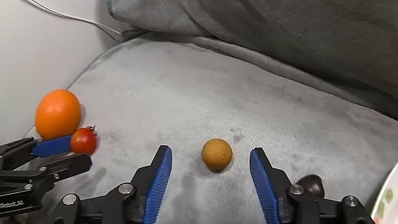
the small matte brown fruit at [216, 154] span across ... 24 millimeters
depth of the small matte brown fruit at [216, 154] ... 141 millimeters
